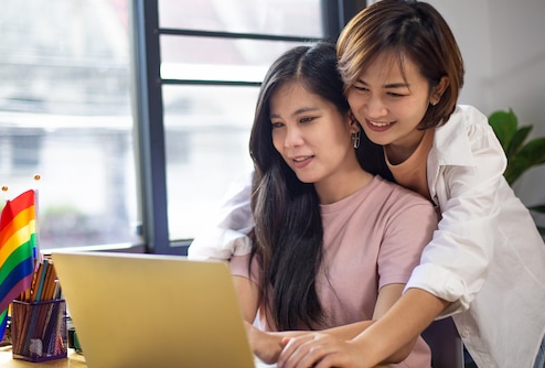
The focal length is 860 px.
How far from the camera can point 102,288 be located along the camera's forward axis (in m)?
1.14

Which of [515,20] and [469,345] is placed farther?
[515,20]

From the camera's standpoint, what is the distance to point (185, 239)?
10.3 feet

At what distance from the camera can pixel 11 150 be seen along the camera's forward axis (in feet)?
9.17

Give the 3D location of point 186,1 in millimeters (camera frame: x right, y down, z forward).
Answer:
(-314, -671, 3160)

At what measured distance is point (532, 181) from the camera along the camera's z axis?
372 centimetres

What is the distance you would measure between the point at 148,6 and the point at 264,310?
153 cm

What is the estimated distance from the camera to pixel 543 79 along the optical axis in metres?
3.73

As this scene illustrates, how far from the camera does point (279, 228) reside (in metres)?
1.82

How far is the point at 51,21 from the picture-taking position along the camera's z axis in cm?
290

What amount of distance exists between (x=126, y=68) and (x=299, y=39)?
0.76 meters

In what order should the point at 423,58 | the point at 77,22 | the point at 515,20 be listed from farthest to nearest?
the point at 515,20
the point at 77,22
the point at 423,58

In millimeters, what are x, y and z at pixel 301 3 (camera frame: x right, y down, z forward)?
(118, -726, 3472)

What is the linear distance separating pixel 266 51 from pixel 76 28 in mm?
772

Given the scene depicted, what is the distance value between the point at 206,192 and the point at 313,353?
6.77 ft

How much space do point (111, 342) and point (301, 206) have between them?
2.47ft

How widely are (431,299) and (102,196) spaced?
5.80 ft

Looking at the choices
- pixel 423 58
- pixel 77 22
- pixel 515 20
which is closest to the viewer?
pixel 423 58

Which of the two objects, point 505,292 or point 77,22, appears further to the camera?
point 77,22

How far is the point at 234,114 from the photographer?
10.7ft

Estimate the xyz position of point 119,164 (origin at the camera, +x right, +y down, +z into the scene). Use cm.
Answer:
(-54, -7, 304)

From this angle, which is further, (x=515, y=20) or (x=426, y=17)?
(x=515, y=20)

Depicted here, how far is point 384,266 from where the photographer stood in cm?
164
